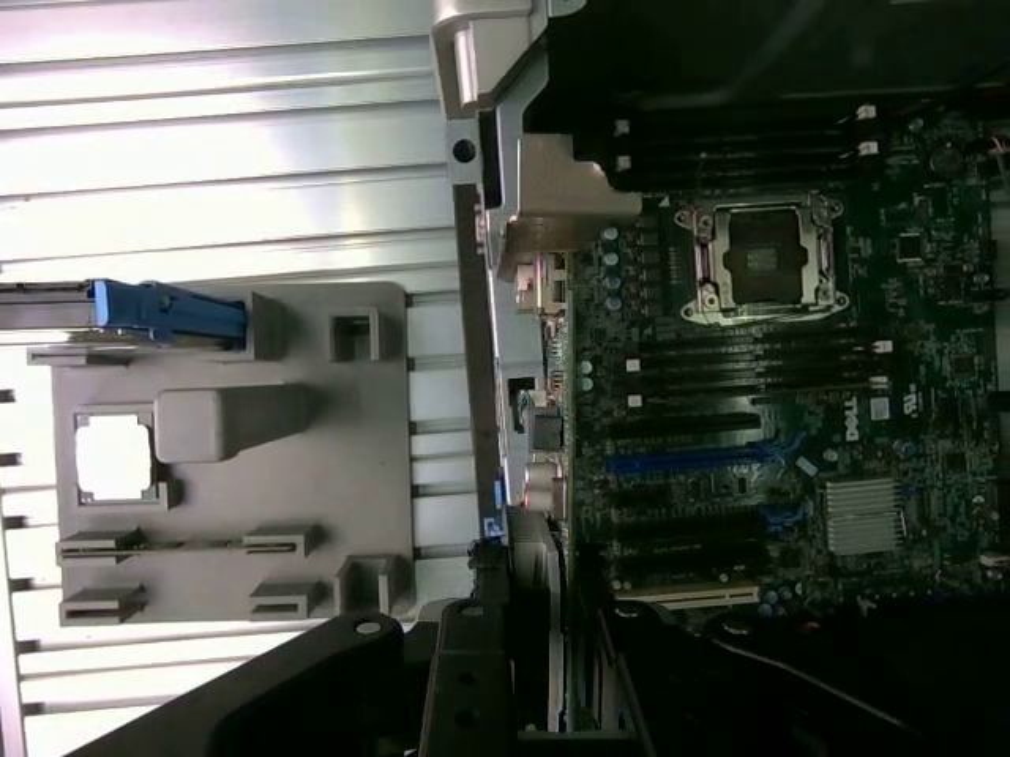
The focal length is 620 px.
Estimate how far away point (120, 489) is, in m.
0.367
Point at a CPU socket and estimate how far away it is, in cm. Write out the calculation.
Pixel: (763, 251)
Endpoints: (694, 264), (833, 255)
Span in the image = √((833 - 694)² + (264 - 255)²) = 139 px
Physical span ≈ 8.3 cm
Distance = focal length · physical span / span in the image = 620 · 8.3 / 139 = 37.0 cm
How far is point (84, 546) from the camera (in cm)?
35.8
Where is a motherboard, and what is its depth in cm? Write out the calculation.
Pixel: (777, 354)
Endpoints: (759, 187), (806, 606)
Span in the image = √((806 - 759)² + (606 - 187)²) = 422 px
Physical span ≈ 25.5 cm
Distance = focal length · physical span / span in the image = 620 · 25.5 / 422 = 37.5 cm
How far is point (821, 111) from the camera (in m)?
0.363
